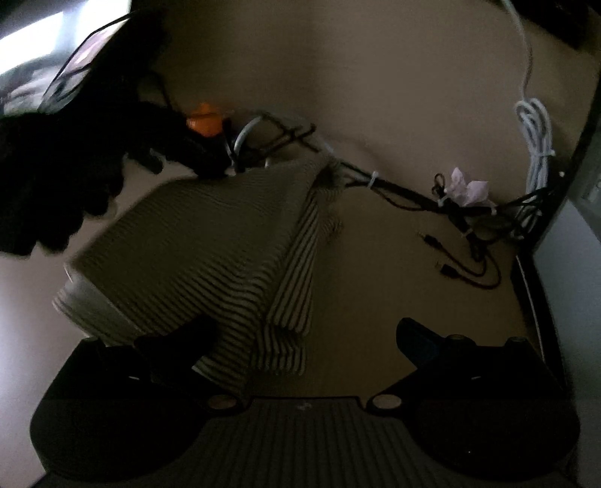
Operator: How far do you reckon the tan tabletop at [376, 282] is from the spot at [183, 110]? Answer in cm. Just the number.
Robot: 37.8
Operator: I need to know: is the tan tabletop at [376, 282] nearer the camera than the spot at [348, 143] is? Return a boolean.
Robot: True
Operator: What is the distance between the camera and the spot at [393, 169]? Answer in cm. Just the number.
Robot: 32.9
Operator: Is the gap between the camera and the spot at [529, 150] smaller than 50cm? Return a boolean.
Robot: True
